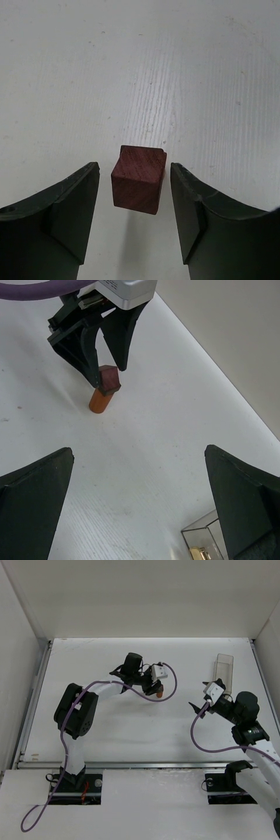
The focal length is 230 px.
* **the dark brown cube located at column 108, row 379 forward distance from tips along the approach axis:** 0.177m
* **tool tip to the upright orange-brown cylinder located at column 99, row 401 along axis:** 0.179m
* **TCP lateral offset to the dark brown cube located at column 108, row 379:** 0.048m to the left
